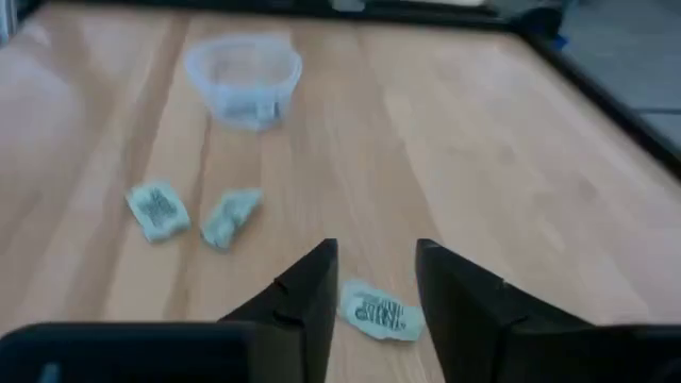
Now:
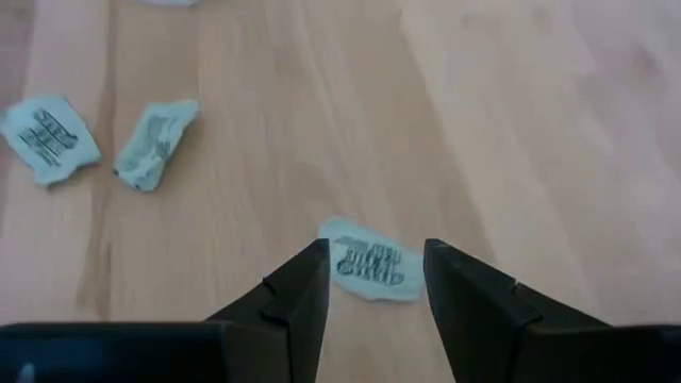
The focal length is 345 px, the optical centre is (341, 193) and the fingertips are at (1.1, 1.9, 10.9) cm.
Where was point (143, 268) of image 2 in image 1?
[212, 305]
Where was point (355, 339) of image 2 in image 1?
[367, 371]
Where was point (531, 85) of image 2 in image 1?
[500, 195]
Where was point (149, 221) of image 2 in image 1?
[220, 272]
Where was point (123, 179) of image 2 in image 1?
[206, 239]
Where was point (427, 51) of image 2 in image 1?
[423, 169]
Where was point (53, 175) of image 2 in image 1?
[157, 233]
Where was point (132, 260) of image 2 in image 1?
[205, 298]
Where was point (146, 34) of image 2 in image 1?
[228, 147]
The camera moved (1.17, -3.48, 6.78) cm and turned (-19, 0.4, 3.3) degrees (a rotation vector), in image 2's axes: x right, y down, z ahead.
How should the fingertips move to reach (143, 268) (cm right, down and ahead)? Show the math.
Match in image 1: (212, 305)
Lens distortion: small
Corrected for the turn = (212, 305) rotated by (19, -0.4, -3.3) degrees = (219, 194)
Shift in x = 219 − 143 = 76 px
Pixels from centre = 219 − 341 = -122 px
Depth = (focal length × move right − pixels from centre × move ahead) ÷ shift = (345 × 1.17 − (-122) × 6.78) ÷ 76 = (403.65 − (-827.16)) ÷ 76 = 1230.81 ÷ 76 = 16.2 cm
Right of the camera = (x − centre x) × depth ÷ focal length = (143 − 341) × 16.2 ÷ 345 = -9.3 cm
Down from the camera = (y − centre y) × depth ÷ focal length = (268 − 193) × 16.2 ÷ 345 = 3.5 cm
From the fingertips = (right, down, depth) − fingertips = (-9.3, 3.5, 16.2) − (1.1, 1.9, 10.9) = (-10.4, 1.6, 5.3) cm
Between the fingers? no
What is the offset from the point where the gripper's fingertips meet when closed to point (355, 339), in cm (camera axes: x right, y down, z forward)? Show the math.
Match in image 1: (367, 371)
Lens distortion: small
Corrected for the turn = (367, 371) rotated by (19, -0.4, -3.3) degrees = (368, 242)
Shift in y = 242 − 339 = -97 px
Pixels from centre = 242 − 193 = 49 px
Depth = (focal length × move down − pixels from centre × move ahead) ÷ shift = (345 × (-3.48) − 49 × 6.78) ÷ (-97) = (-1200.6 − 332.22) ÷ (-97) = -1532.82 ÷ (-97) = 15.8 cm
Right of the camera = (x − centre x) × depth ÷ focal length = (355 − 341) × 15.8 ÷ 345 = 0.6 cm
Down from the camera = (y − centre y) × depth ÷ focal length = (339 − 193) × 15.8 ÷ 345 = 6.7 cm
From the fingertips = (right, down, depth) − fingertips = (0.6, 6.7, 15.8) − (1.1, 1.9, 10.9) = (-0.5, 4.8, 4.9) cm
Between the fingers? no
